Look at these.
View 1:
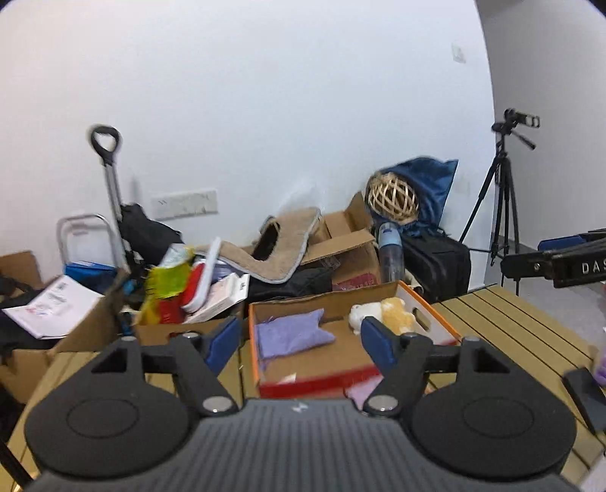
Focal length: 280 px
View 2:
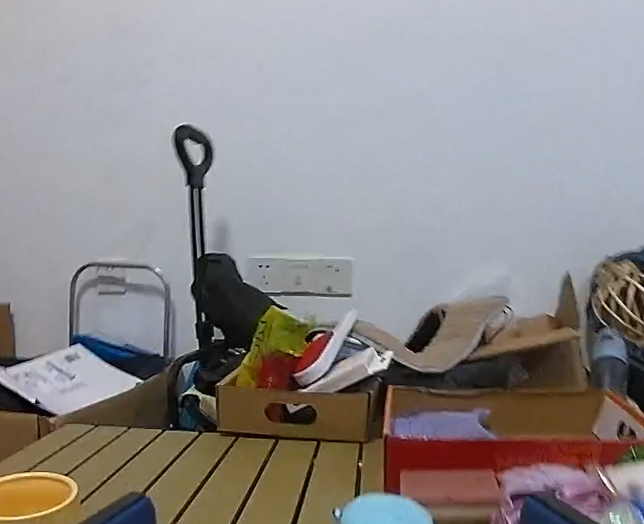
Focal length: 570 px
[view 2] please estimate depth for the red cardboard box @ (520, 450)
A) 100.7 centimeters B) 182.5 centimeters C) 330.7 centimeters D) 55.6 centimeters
D
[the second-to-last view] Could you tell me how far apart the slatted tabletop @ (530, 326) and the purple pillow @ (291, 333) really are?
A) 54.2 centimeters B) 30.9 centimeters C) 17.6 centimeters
A
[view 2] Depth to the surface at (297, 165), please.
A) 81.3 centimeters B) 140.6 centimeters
B
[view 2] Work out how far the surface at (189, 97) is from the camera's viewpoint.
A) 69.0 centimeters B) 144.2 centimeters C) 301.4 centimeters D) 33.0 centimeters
B
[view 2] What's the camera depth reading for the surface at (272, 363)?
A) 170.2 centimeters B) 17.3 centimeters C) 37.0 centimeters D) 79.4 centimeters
D
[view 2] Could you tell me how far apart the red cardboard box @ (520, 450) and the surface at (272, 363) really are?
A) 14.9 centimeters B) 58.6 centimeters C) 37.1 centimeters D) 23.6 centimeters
C
